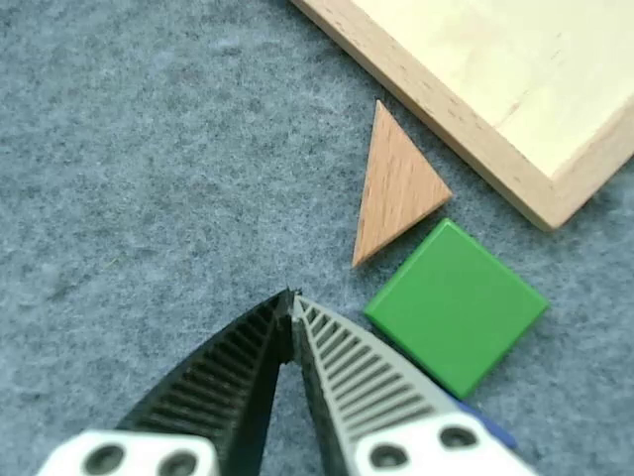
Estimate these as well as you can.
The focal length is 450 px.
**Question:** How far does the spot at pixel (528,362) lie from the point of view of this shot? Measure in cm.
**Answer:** 12.2cm from the camera.

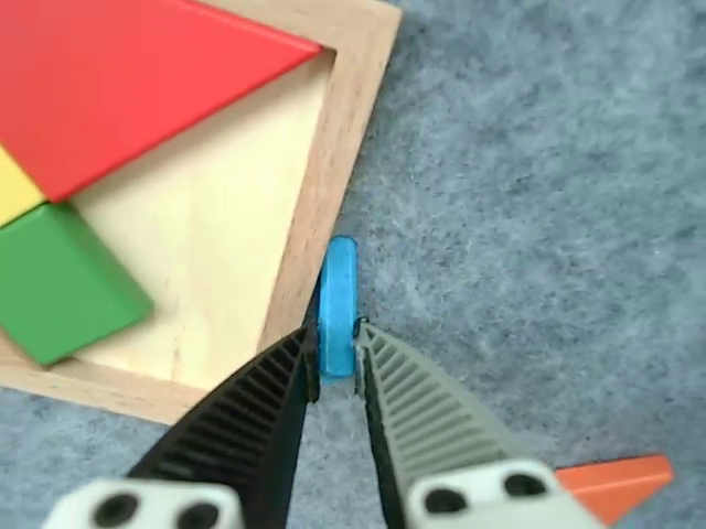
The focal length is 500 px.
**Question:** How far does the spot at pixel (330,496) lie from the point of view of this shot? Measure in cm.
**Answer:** 17.4cm from the camera.

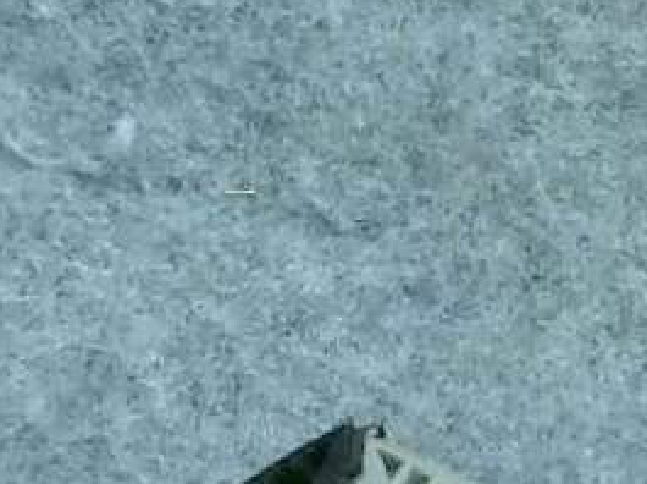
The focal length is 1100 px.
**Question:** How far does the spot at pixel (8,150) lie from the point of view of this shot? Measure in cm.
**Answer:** 15.5cm from the camera.

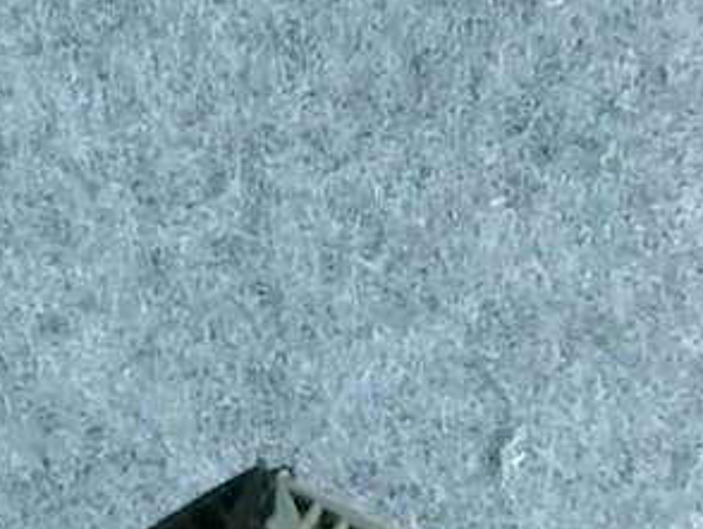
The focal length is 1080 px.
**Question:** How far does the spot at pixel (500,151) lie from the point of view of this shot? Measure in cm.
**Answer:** 18.4cm from the camera.

